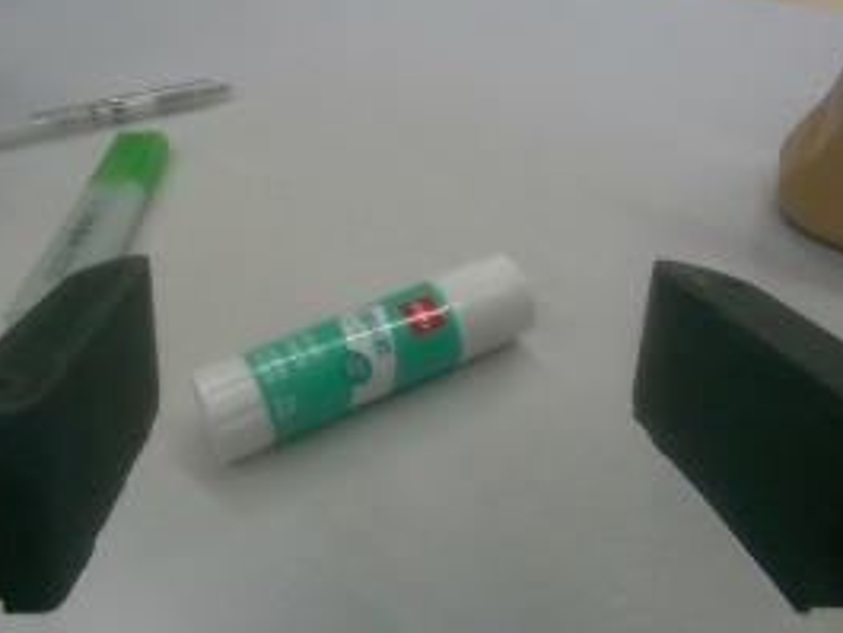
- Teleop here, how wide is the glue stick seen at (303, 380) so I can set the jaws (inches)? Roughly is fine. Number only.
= 1
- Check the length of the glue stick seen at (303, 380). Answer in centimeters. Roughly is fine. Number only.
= 10
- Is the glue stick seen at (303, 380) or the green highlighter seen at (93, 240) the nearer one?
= glue stick
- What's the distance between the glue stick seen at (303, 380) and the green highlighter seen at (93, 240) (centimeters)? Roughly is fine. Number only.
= 11
